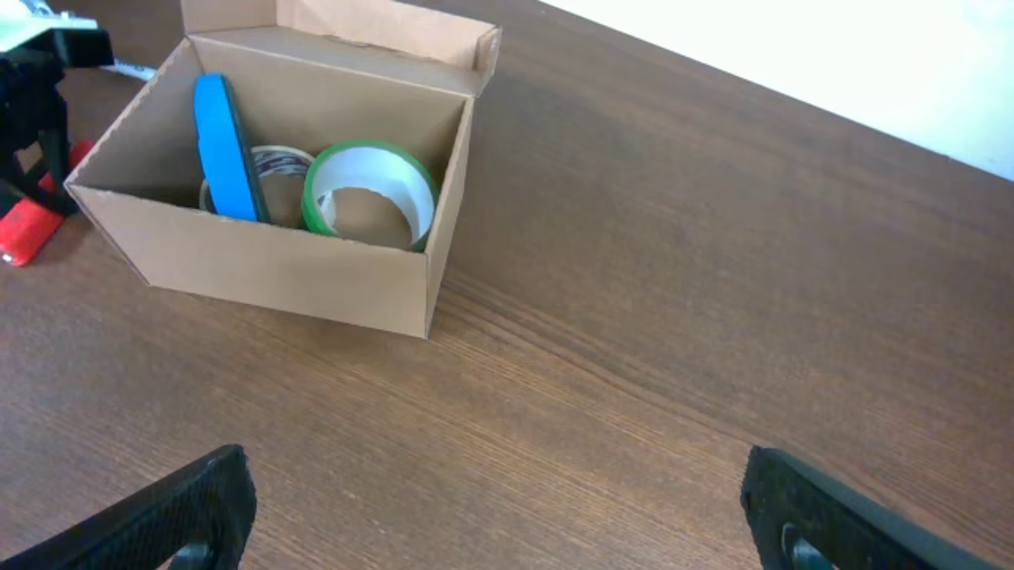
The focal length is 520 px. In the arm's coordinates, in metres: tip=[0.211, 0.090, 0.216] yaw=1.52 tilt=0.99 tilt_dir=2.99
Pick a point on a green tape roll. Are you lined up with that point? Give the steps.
Green tape roll: pixel (368, 165)
Going straight down, the gripper lands at: (442, 558)
Error right in the picture ≈ -0.070 m
Error up in the picture ≈ 0.240 m
Picture right, in the arm's axes = (cos(yaw), sin(yaw)) = (cos(1.52), sin(1.52)) = (0.051, 0.999)
Picture up, in the arm's axes = (-sin(yaw), cos(yaw)) = (-0.999, 0.051)
Move = error right × picture right + error up × picture up = -0.070 × (0.051, 0.999) + 0.240 × (-0.999, 0.051) = (-0.243, -0.058) m
New position = tip + move = (0.211, 0.090) + (-0.243, -0.058) = (-0.032, 0.032) m
Length of the move = √((-0.243)² + (-0.058)²) = 0.250 m
Lined up (within 0.02 m)? 0.250 ≥ 0.02, so no
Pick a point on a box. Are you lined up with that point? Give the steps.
Box: pixel (346, 70)
Going straight down, the gripper lands at: (442, 558)
Error right in the picture ≈ -0.087 m
Error up in the picture ≈ 0.277 m
Picture right, in the arm's axes = (cos(yaw), sin(yaw)) = (cos(1.52), sin(1.52)) = (0.051, 0.999)
Picture up, in the arm's axes = (-sin(yaw), cos(yaw)) = (-0.999, 0.051)
Move = error right × picture right + error up × picture up = -0.087 × (0.051, 0.999) + 0.277 × (-0.999, 0.051) = (-0.281, -0.073) m
New position = tip + move = (0.211, 0.090) + (-0.281, -0.073) = (-0.070, 0.017) m
Length of the move = √((-0.281)² + (-0.073)²) = 0.290 m
Lined up (within 0.02 m)? 0.290 ≥ 0.02, so no
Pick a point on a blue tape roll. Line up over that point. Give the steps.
Blue tape roll: pixel (227, 159)
Going straight down, the gripper lands at: (442, 558)
Error right in the picture ≈ -0.149 m
Error up in the picture ≈ 0.208 m
Picture right, in the arm's axes = (cos(yaw), sin(yaw)) = (cos(1.52), sin(1.52)) = (0.051, 0.999)
Picture up, in the arm's axes = (-sin(yaw), cos(yaw)) = (-0.999, 0.051)
Move = error right × picture right + error up × picture up = -0.149 × (0.051, 0.999) + 0.208 × (-0.999, 0.051) = (-0.215, -0.138) m
New position = tip + move = (0.211, 0.090) + (-0.215, -0.138) = (-0.004, -0.048) m
Length of the move = √((-0.215)² + (-0.138)²) = 0.255 m
Lined up before the move (within 0.02 m)? 0.255 ≥ 0.02, so no
